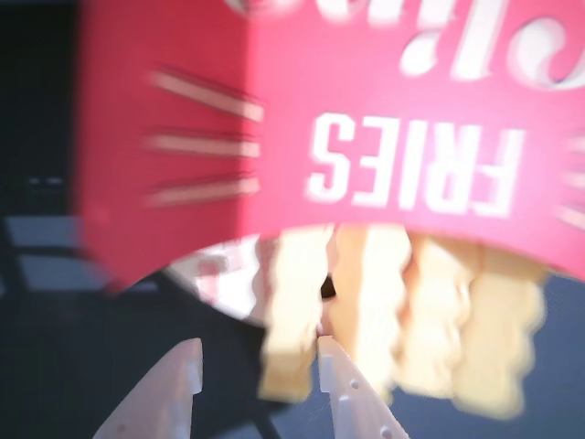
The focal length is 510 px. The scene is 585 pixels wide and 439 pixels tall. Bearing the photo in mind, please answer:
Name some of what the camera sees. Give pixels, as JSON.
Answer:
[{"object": "red carton", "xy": [384, 110]}]

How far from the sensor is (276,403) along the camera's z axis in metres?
0.145

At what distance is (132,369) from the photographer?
0.451 feet
